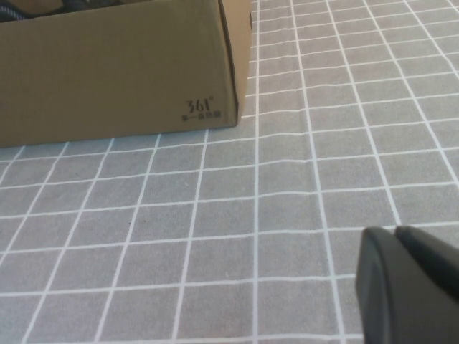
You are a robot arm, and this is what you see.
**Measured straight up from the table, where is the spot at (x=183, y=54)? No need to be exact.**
The spot at (x=183, y=54) is 8 centimetres above the table.

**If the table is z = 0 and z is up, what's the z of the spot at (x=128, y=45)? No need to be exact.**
The spot at (x=128, y=45) is 10 centimetres above the table.

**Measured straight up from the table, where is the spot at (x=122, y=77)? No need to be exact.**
Relative to the table, the height of the spot at (x=122, y=77) is 7 centimetres.

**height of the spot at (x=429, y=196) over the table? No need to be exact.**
The spot at (x=429, y=196) is 0 centimetres above the table.

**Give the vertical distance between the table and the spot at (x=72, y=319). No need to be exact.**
Relative to the table, the height of the spot at (x=72, y=319) is 0 centimetres.

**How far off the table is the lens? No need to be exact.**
The camera is 23 centimetres above the table.

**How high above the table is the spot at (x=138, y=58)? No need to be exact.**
Measured up from the table, the spot at (x=138, y=58) is at 8 centimetres.

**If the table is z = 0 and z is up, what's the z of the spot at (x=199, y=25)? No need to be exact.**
Relative to the table, the height of the spot at (x=199, y=25) is 11 centimetres.

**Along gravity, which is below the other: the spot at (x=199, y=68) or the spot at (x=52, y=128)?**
The one that's lower is the spot at (x=52, y=128).

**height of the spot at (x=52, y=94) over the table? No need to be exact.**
Relative to the table, the height of the spot at (x=52, y=94) is 6 centimetres.

